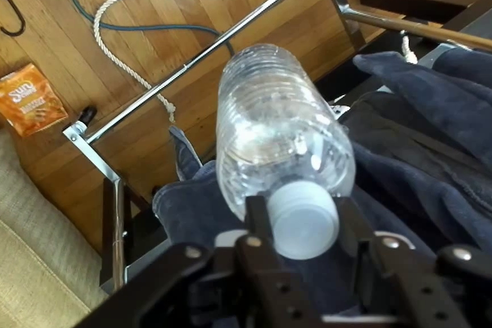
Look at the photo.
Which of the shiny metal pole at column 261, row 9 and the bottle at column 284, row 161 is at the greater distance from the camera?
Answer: The shiny metal pole.
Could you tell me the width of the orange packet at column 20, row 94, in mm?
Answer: 137 millimeters.
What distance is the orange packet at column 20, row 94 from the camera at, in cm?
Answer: 100.7 centimeters.
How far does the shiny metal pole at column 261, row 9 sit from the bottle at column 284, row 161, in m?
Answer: 0.876 meters.
